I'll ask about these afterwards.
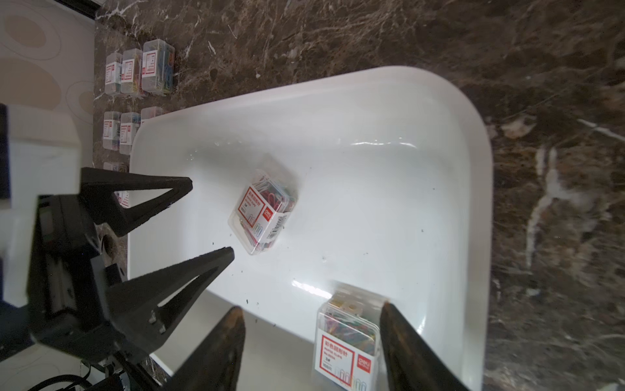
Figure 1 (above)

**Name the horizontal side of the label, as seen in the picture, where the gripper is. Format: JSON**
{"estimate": "left"}

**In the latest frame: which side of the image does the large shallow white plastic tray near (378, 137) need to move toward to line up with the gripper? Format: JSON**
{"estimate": "left"}

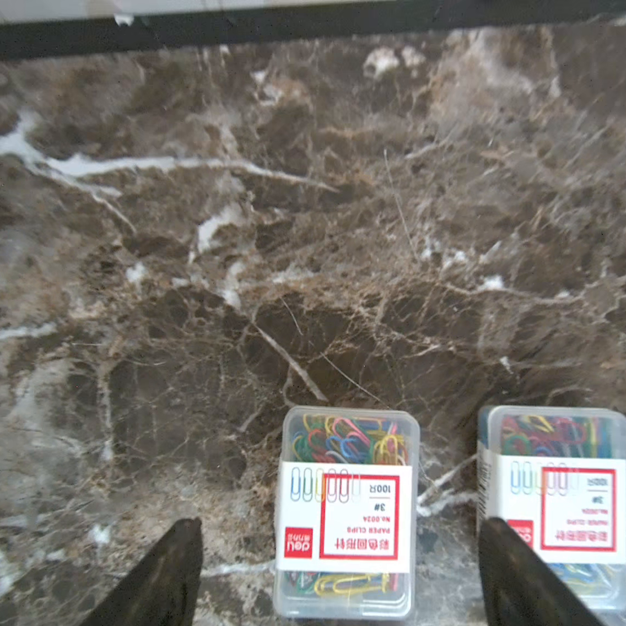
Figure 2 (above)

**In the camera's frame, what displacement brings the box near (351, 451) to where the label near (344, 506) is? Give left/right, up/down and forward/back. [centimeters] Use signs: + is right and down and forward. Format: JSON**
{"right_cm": 0, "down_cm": 2, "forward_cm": 0}

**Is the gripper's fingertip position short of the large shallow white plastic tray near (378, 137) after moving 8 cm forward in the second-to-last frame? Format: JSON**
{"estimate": true}

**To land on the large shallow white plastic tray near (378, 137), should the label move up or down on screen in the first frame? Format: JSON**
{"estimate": "up"}

